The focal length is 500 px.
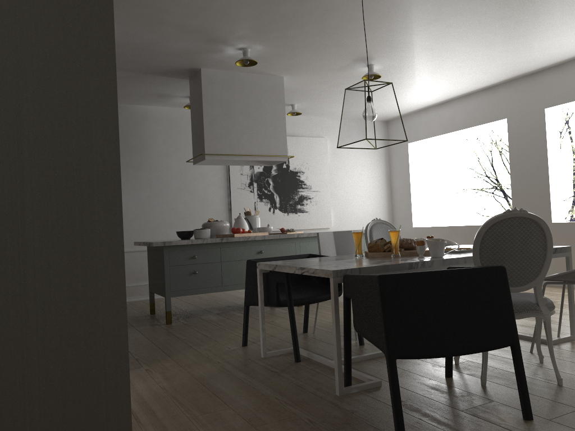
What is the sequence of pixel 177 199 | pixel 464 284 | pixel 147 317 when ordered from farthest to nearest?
pixel 177 199 > pixel 147 317 > pixel 464 284

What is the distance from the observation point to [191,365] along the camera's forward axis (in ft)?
9.69

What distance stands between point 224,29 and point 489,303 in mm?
2958

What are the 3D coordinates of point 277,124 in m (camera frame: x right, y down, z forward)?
(-0.11, -0.95, 5.18)

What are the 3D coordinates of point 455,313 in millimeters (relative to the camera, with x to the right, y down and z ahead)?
(660, 387, 1954)

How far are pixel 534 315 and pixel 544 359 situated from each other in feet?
1.81

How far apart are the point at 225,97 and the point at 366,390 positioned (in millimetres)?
3398

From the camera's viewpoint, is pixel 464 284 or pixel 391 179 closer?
pixel 464 284

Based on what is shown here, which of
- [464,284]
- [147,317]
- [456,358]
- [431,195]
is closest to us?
[464,284]

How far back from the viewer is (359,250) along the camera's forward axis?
305 cm

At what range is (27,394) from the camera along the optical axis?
664mm

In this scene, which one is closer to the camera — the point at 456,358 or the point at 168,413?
the point at 168,413

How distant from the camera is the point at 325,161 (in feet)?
23.8

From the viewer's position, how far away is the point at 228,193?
6.59 metres

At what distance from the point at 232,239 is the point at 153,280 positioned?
0.88 meters

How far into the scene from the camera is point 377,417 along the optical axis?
6.64 feet

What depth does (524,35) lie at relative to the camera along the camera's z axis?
4387 millimetres

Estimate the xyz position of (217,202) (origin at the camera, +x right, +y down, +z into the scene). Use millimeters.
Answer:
(-921, -165, 6511)

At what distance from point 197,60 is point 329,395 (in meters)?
3.40

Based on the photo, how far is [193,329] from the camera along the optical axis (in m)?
4.06

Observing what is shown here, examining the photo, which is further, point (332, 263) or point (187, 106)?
point (187, 106)

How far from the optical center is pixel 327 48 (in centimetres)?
447

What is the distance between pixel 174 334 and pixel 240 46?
248 cm
